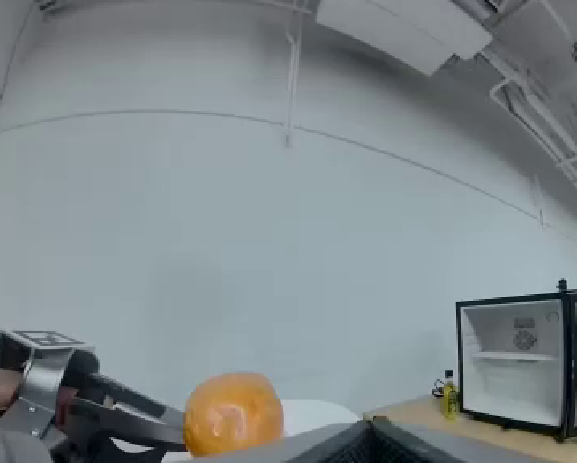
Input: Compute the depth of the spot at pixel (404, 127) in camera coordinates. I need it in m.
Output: 1.38 metres.
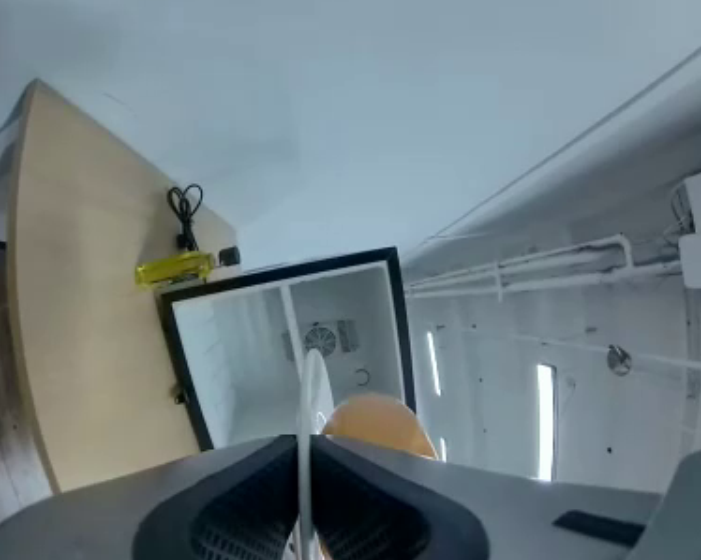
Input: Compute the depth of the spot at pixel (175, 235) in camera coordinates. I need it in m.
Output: 0.59 metres.
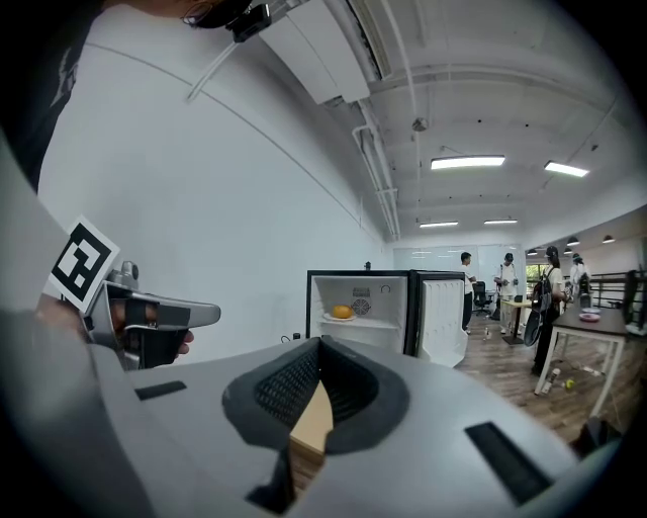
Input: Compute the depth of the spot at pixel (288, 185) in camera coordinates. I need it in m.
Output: 1.00 metres.
